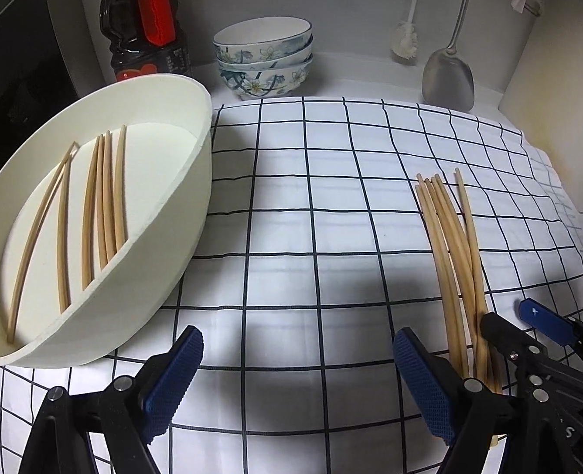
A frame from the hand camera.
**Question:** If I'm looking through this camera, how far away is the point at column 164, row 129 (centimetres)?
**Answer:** 23.8 cm

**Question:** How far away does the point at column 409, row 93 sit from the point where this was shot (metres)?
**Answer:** 0.352 m

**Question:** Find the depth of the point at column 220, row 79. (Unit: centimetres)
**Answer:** 33.8 cm

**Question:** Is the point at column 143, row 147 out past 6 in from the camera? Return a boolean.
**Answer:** True

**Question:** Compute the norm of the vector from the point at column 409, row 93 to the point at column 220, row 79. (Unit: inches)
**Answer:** 11.4 in

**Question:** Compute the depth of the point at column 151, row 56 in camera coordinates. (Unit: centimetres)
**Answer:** 22.0 cm

